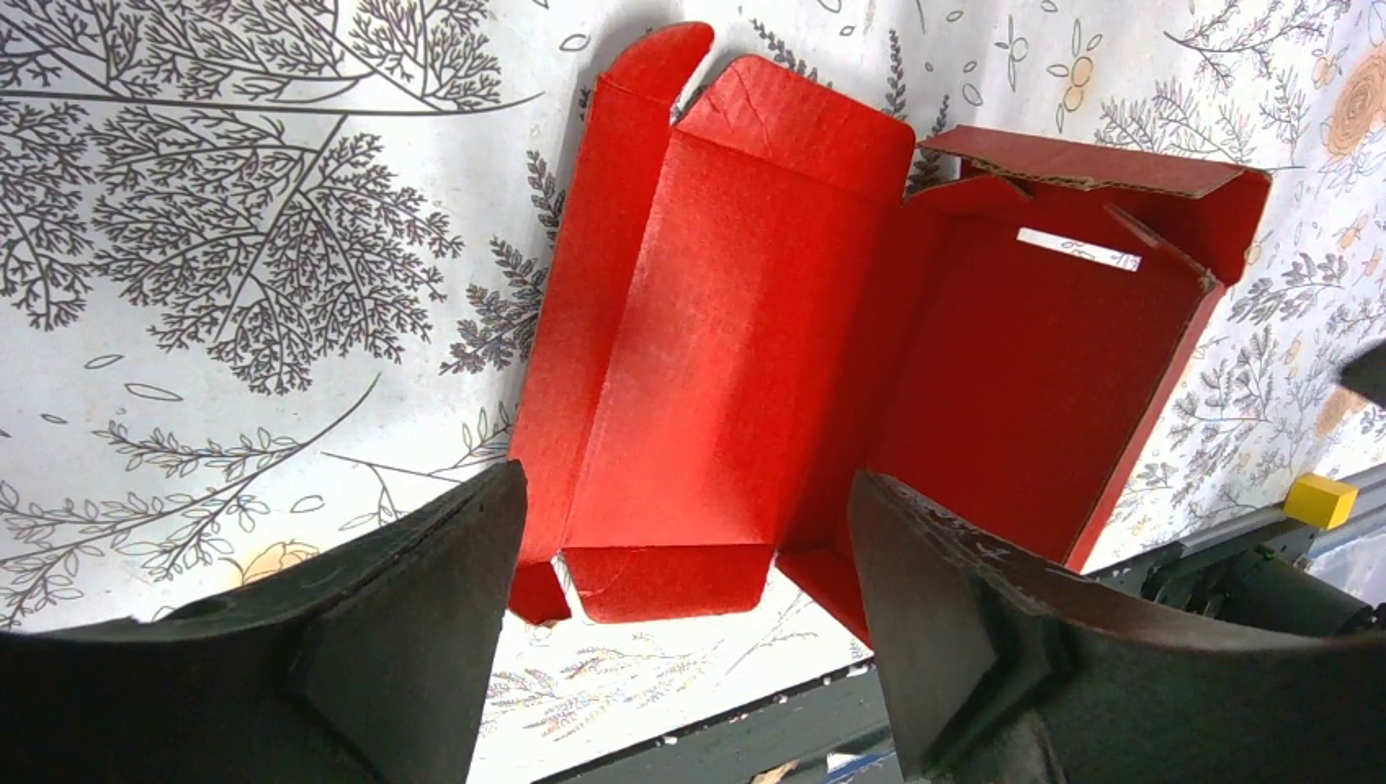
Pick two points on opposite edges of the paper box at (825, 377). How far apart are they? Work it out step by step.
Physical span ≈ 15.1 cm
Edge pixels: (544, 303), (1135, 460)
Span in the image = √((1135 − 544)² + (460 − 303)²) = 611 px
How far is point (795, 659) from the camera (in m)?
0.275
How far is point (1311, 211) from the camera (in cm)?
33.1
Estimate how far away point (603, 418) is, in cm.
18.6
